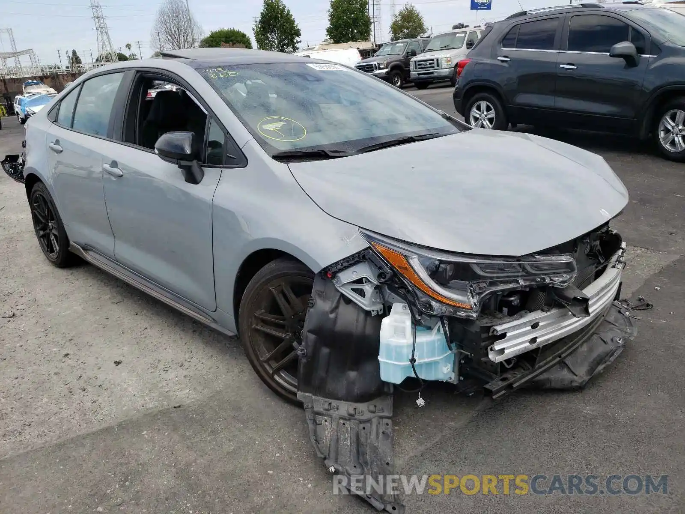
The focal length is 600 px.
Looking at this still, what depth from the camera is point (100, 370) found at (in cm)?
354

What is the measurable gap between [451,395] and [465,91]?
7.04 meters

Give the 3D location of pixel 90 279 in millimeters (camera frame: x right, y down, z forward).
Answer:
(-2121, 189, 5020)

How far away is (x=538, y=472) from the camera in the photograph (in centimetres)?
245

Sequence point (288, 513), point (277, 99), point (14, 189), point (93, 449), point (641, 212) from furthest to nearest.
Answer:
1. point (14, 189)
2. point (641, 212)
3. point (277, 99)
4. point (93, 449)
5. point (288, 513)

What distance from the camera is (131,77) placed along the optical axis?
3.91 metres

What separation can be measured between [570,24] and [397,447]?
23.5 feet

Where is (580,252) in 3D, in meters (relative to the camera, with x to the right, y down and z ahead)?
(1.13, -0.02, 2.84)

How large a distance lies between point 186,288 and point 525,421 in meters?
1.96

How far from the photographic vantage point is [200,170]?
3.18 metres

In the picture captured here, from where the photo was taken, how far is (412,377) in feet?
8.48

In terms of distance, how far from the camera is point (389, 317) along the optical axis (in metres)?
2.45

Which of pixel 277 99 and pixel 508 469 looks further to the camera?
pixel 277 99

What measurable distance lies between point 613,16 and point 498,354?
6.68 m

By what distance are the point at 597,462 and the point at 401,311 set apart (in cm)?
103

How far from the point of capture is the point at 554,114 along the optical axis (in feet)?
26.3

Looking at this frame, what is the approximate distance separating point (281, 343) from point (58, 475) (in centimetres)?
114

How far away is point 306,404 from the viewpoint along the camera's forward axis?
8.71ft

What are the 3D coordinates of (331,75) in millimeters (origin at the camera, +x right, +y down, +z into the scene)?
(-73, -1167, 3838)

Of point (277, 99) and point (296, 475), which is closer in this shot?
point (296, 475)

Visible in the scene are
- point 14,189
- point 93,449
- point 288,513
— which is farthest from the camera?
point 14,189

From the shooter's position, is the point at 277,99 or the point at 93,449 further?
the point at 277,99

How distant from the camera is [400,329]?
7.98 ft
